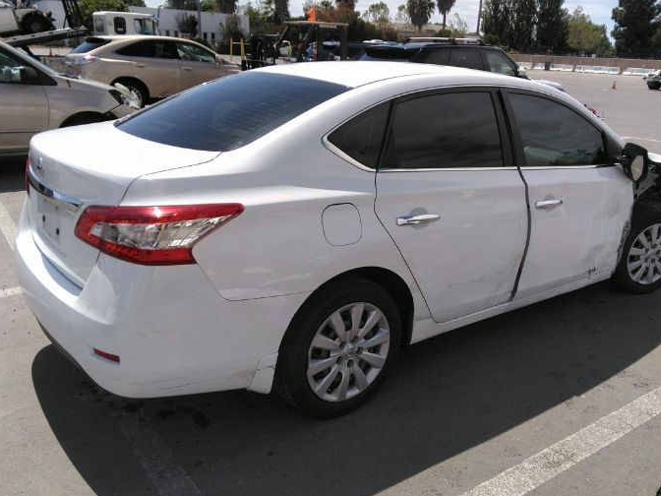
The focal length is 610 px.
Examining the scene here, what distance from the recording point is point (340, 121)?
9.24 feet

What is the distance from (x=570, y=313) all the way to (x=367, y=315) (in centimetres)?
206

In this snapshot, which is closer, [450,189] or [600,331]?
[450,189]

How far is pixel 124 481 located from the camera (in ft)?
8.55

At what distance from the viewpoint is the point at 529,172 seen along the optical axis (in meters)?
3.45

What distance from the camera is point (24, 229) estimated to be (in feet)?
10.7

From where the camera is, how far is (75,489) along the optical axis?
2.55m

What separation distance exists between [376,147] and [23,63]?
6013mm

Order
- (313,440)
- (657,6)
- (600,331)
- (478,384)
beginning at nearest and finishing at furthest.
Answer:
1. (313,440)
2. (478,384)
3. (600,331)
4. (657,6)

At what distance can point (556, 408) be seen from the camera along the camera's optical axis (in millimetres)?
3164

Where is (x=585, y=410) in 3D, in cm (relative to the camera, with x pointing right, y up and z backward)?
(135, -86, -315)

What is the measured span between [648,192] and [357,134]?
2825 millimetres

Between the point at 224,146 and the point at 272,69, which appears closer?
the point at 224,146

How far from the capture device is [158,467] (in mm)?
2692

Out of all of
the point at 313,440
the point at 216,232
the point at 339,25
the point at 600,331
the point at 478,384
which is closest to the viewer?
the point at 216,232

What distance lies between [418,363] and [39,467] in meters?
2.02

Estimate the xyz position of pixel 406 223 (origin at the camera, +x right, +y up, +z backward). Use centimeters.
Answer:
(37, 12, -290)

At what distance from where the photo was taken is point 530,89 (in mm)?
3579

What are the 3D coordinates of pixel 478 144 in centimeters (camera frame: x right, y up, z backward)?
(82, 57, -330)

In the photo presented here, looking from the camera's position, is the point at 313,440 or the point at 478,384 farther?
the point at 478,384

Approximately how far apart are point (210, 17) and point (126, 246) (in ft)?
255

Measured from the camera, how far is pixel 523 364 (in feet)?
11.8

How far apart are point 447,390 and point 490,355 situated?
0.53 m
